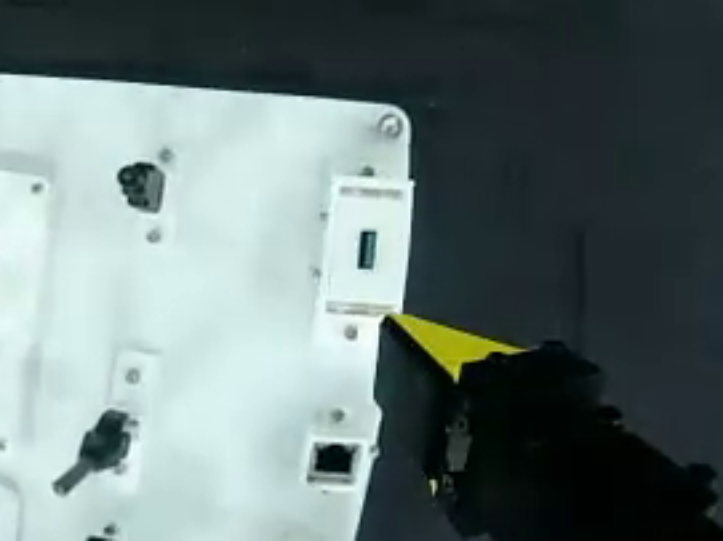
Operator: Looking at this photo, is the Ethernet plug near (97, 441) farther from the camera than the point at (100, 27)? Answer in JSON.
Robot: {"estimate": false}
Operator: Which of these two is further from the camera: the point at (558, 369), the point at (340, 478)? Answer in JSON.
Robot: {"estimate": "point at (340, 478)"}
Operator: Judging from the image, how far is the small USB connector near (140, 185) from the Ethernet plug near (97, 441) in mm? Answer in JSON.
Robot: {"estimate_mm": 91}
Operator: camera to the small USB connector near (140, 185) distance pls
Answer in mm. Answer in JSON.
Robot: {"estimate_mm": 184}
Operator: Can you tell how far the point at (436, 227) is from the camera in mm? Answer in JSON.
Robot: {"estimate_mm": 224}
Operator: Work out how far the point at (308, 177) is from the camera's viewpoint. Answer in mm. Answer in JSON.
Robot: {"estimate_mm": 213}
